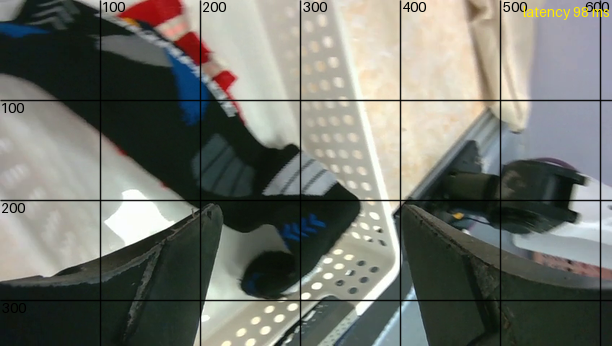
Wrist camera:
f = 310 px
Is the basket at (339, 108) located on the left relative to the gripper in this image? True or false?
false
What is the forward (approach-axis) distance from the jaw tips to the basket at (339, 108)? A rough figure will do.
116 millimetres
